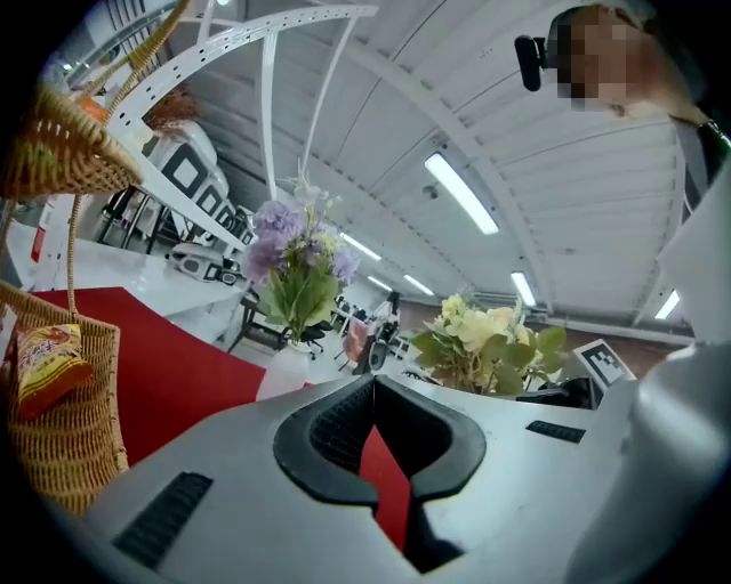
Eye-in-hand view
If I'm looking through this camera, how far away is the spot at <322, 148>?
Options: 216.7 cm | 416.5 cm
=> 216.7 cm
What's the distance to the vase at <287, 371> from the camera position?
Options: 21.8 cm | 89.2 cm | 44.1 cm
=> 21.8 cm
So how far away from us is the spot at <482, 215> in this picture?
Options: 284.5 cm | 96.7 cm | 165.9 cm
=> 165.9 cm
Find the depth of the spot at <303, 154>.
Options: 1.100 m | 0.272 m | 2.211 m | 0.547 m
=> 1.100 m
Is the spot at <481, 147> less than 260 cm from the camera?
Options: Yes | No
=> Yes
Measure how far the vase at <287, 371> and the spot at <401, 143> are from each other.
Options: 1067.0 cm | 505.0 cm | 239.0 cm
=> 239.0 cm
